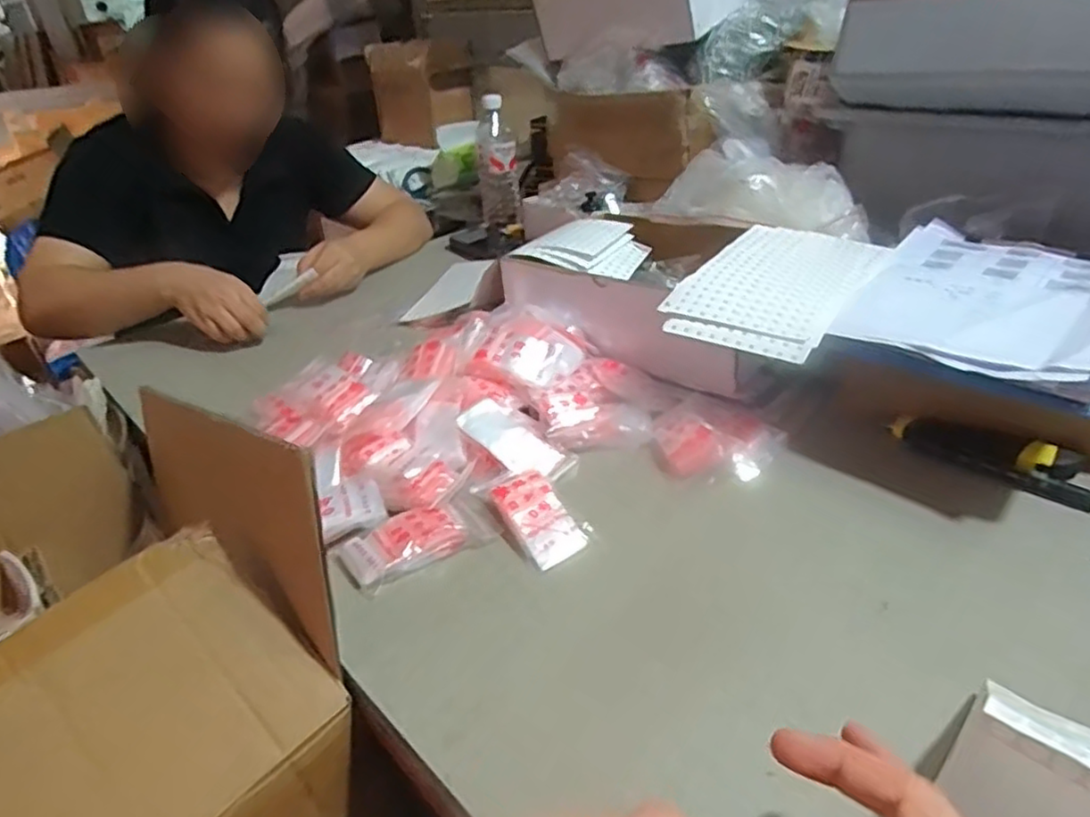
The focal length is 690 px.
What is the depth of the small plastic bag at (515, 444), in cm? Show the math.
Opposite edges: (471, 406), (556, 479)
True span ≈ 9.9 cm
Span in the image = √((556 - 471)² + (479 - 406)²) = 112 px
Distance from the camera = focal length · true span / span in the image = 690 · 9.9 / 112 = 61.0 cm
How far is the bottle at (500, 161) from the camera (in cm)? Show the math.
Opposite edges: (490, 93), (500, 229)
True span ≈ 23.5 cm
Span in the image = √((500 - 490)² + (229 - 93)²) = 136 px
Distance from the camera = focal length · true span / span in the image = 690 · 23.5 / 136 = 119.2 cm
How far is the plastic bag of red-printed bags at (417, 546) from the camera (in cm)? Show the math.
Opposite edges: (345, 570), (484, 509)
True span ≈ 11.7 cm
Span in the image = √((484 - 345)² + (570 - 509)²) = 152 px
Distance from the camera = focal length · true span / span in the image = 690 · 11.7 / 152 = 53.1 cm
